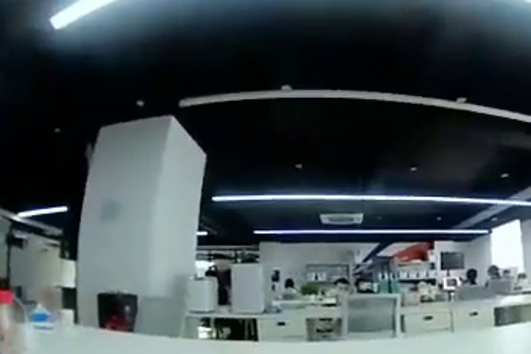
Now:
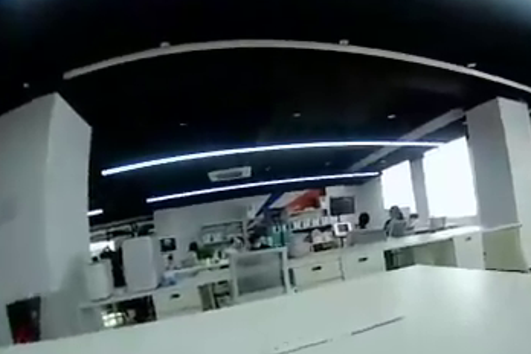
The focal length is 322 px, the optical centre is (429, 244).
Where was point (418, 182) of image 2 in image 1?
[528, 242]
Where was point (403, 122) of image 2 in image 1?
[515, 181]
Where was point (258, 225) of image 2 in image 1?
[364, 270]
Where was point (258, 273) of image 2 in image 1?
[368, 316]
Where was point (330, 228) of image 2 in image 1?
[436, 281]
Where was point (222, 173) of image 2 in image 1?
[333, 216]
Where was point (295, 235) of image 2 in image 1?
[401, 285]
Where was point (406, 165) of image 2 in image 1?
[516, 225]
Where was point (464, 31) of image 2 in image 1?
out of view
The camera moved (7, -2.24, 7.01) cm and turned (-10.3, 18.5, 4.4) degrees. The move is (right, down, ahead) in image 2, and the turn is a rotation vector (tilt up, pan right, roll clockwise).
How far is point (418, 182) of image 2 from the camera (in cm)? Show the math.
Match in image 1: (528, 242)
Lens distortion: small
Without the rotation = (528, 242) rotated by (10.3, -18.5, -4.4) degrees = (419, 181)
Shift in x = 419 - 418 = 1 px, too small to triangulate
Depth by eye: about 613.5 cm
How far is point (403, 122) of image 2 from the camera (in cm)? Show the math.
Match in image 1: (515, 181)
Lens distortion: too large to triangulate
Depth by eye: about 514.9 cm
